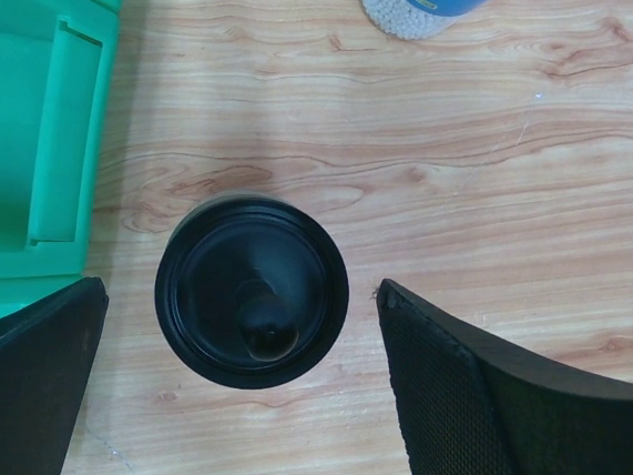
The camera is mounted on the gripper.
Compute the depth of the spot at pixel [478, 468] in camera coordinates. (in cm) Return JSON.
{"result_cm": 8.4}
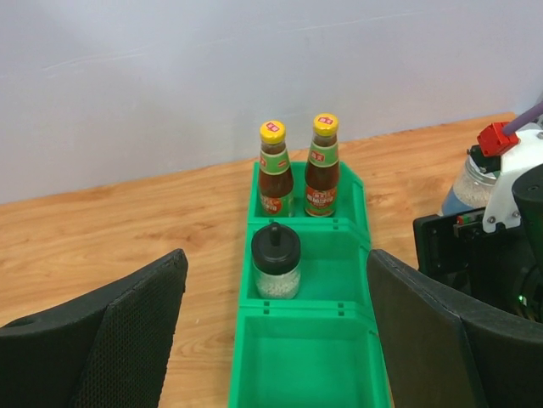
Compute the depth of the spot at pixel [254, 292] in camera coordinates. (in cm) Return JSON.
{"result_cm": 47.7}
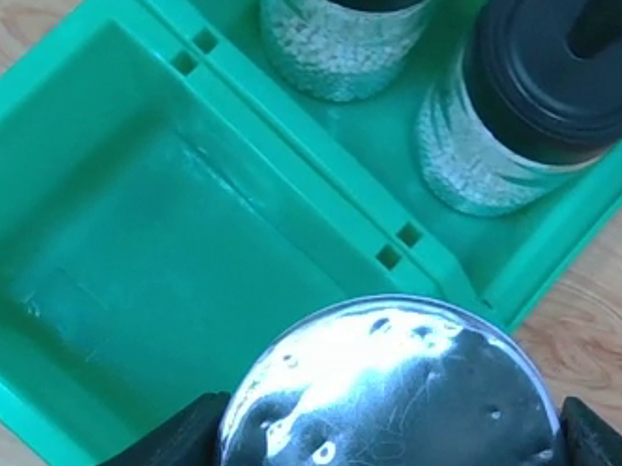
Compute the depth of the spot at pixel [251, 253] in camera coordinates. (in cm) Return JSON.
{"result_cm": 33.5}
